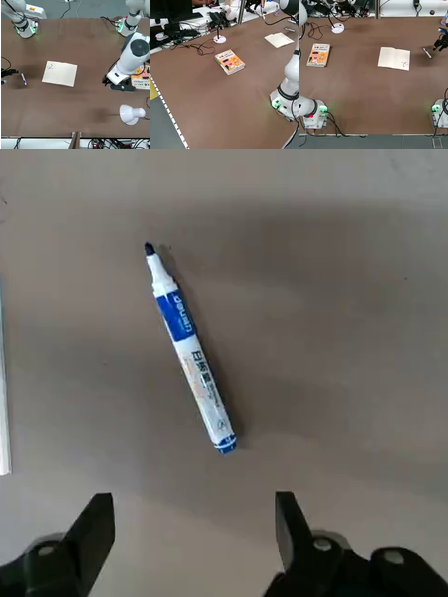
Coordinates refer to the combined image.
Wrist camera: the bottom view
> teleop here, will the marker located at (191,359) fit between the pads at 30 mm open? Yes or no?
yes
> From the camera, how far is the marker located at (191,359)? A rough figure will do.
approximately 213 mm
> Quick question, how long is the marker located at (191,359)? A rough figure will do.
approximately 136 mm
